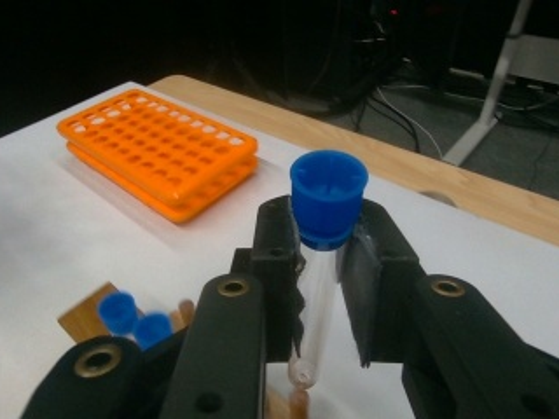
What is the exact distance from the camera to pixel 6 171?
485 mm

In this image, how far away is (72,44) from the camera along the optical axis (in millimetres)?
1116

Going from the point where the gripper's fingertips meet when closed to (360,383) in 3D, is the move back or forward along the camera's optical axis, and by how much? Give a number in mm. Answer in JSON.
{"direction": "forward", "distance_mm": 153}

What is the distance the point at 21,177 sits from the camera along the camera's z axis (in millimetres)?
474

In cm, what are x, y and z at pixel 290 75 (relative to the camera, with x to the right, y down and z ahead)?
(5.2, -60.3, 171.0)

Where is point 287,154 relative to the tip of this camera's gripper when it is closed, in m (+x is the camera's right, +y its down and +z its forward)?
(0.001, -0.075, 0.364)

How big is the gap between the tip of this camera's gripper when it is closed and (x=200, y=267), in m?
0.256

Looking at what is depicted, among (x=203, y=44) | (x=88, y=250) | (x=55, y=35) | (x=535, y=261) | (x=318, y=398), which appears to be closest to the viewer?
(x=318, y=398)

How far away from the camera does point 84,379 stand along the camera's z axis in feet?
0.176

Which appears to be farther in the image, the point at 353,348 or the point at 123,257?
the point at 123,257

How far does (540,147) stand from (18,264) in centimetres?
176.8

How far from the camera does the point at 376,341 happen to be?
0.077 m

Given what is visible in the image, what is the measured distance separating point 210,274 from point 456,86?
6.579ft

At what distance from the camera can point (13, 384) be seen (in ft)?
0.913

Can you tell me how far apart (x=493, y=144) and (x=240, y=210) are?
1501 mm

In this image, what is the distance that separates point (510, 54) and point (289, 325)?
1.688 meters

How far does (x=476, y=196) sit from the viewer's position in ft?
1.411

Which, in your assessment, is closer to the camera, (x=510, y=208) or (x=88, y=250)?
(x=88, y=250)

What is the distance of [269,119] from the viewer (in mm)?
585

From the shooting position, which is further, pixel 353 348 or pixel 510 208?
pixel 510 208

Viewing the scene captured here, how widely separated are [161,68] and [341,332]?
1.452 meters

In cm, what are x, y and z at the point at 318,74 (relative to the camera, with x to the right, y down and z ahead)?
(17.2, -58.9, 165.0)

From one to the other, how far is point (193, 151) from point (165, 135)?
51mm

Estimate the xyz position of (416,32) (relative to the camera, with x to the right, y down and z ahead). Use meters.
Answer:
(0.694, -0.897, 1.907)

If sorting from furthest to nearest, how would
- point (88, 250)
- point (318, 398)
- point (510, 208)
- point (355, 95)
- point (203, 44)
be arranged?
point (355, 95), point (203, 44), point (510, 208), point (88, 250), point (318, 398)

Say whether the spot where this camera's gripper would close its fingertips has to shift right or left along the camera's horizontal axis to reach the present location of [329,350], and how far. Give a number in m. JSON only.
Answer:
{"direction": "right", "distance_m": 0.028}

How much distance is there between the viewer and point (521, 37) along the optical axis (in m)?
1.381
